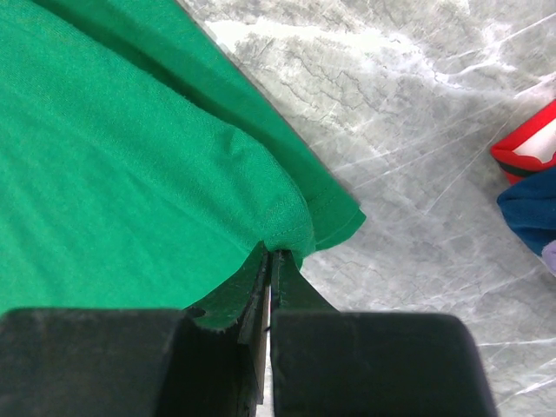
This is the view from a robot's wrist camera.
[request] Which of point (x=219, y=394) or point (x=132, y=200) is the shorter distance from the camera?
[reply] point (x=219, y=394)
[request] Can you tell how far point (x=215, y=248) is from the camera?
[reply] about 19.9 cm
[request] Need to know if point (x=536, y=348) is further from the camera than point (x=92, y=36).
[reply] yes
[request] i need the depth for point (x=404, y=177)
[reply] about 17.1 cm
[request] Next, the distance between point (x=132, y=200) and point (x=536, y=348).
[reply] about 27.5 cm
